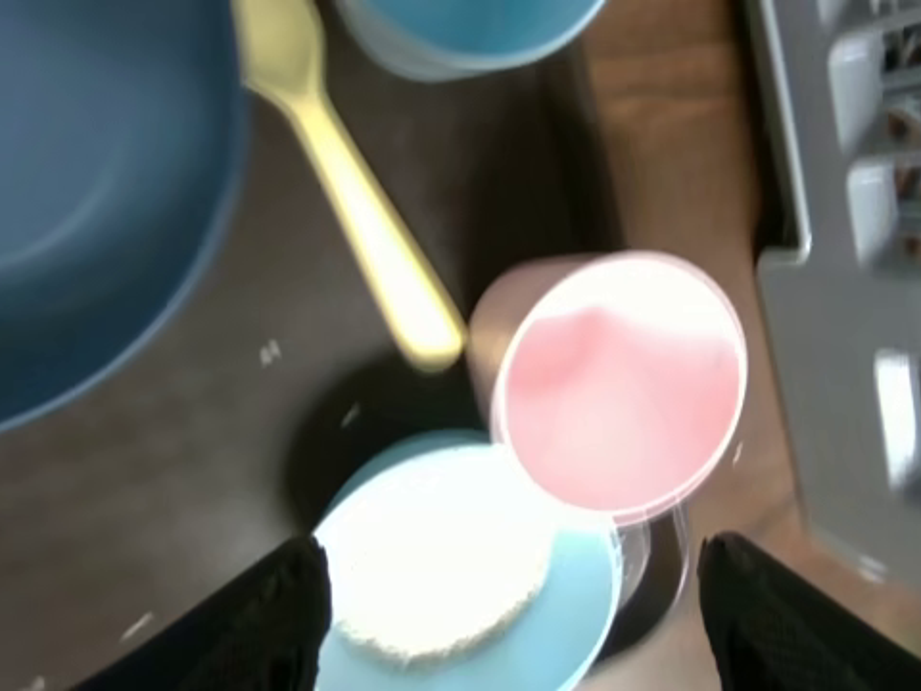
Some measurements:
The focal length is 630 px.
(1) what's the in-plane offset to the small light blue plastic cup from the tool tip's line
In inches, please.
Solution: Left by 0.4 inches, then up by 2.8 inches
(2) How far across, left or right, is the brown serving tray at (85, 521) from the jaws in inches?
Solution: Left by 6.1 inches
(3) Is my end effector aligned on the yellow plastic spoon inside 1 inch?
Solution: No
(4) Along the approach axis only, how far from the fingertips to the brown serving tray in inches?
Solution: Approximately 4.1 inches
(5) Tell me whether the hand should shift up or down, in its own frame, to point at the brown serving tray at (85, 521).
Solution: Down
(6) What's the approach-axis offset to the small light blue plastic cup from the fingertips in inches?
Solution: Approximately 3.8 inches
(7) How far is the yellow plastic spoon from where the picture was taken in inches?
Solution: Approximately 9.0 inches
